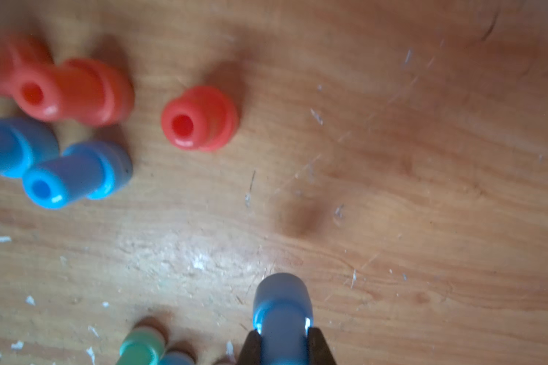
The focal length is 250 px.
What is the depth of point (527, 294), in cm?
15.4
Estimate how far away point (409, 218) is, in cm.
13.8
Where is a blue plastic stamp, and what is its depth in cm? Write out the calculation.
Pixel: (281, 302)
Edges: (258, 332), (306, 335)
Span in pixels = √((306 − 258)² + (335 − 332)²) = 48 px
True span ≈ 1.8 cm
Depth = focal length × true span ÷ span in pixels = 250 × 1.8 ÷ 48 = 9.4 cm
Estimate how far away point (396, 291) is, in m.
0.155
